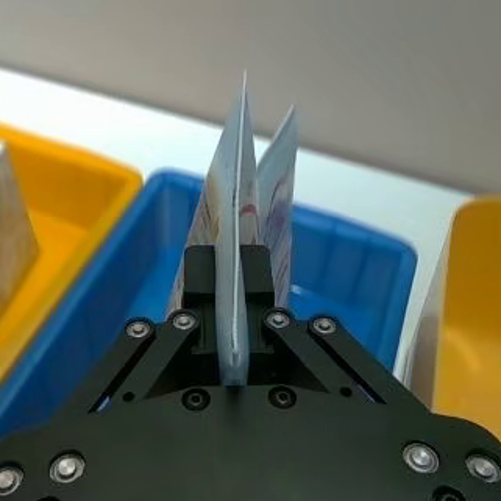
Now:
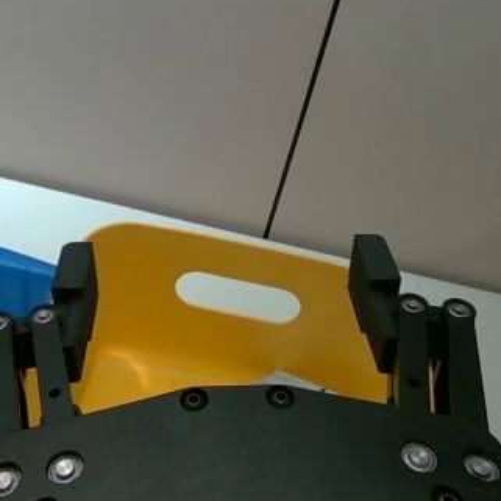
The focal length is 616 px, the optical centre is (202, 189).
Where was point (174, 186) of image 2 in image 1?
[478, 161]
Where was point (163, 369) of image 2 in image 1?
[497, 355]
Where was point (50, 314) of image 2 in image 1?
on the gripper
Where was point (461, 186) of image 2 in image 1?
out of view
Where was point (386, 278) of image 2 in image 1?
on the gripper
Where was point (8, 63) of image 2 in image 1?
[322, 30]
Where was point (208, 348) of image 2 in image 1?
out of view
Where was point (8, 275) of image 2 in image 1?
[347, 245]
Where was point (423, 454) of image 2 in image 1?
on the gripper
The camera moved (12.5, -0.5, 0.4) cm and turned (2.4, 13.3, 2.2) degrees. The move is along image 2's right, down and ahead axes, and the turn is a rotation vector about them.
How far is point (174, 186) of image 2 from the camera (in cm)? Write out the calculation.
Same point in image 1: (478, 161)
Lens distortion: small
Without the rotation = (478, 161) rotated by (-2.4, -13.3, -2.2) degrees = (319, 181)
Parallax in x = 319 - 174 = 145 px
Pixels from centre = 319 - 202 = 117 px
Depth = (focal length * move right - pixels from centre * move ahead) / parallax = (616 * 12.5 - 117 * 0.4) / 145 = (7700 - 46.8) / 145 = 7653.2 / 145 = 52.8 cm
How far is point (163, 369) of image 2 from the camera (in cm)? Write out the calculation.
Same point in image 1: (497, 355)
Lens distortion: small
Without the rotation = (497, 355) rotated by (-2.4, -13.3, -2.2) degrees = (344, 361)
Parallax in x = 344 - 163 = 181 px
Pixels from centre = 344 - 202 = 142 px
Depth = (focal length * move right - pixels from centre * move ahead) / parallax = (616 * 12.5 - 142 * 0.4) / 181 = (7700 - 56.8) / 181 = 7643.2 / 181 = 42.2 cm
